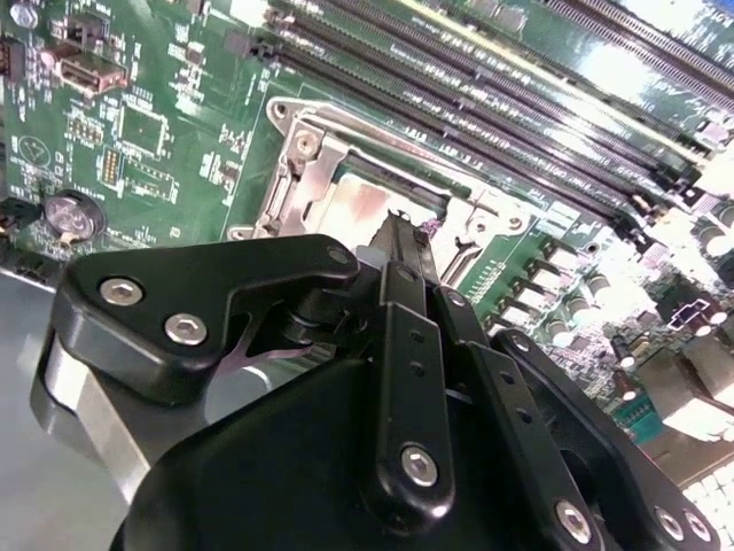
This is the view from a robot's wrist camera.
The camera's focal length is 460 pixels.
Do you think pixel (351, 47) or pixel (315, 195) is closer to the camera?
Pixel (351, 47).
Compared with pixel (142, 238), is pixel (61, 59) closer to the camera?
Yes.
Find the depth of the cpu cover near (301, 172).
Roughly 166 mm.
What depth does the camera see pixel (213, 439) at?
Roughly 61 mm.
